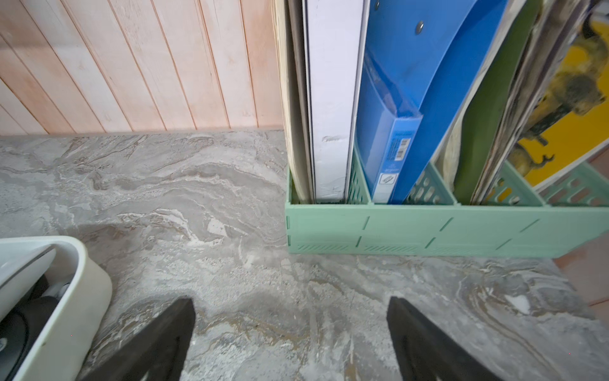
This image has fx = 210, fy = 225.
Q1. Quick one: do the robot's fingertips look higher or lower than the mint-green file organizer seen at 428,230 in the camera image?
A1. Lower

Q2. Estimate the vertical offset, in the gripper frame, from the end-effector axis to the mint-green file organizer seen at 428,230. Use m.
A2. Down: 0.051 meters

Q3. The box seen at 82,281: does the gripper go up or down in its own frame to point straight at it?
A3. Down

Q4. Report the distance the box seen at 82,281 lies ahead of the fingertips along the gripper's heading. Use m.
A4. 0.076 meters

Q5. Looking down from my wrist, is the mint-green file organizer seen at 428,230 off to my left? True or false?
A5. False

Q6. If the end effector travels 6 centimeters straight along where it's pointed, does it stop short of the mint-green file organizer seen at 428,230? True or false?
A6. True

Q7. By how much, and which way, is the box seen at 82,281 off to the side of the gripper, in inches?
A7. Left: 7.7 inches

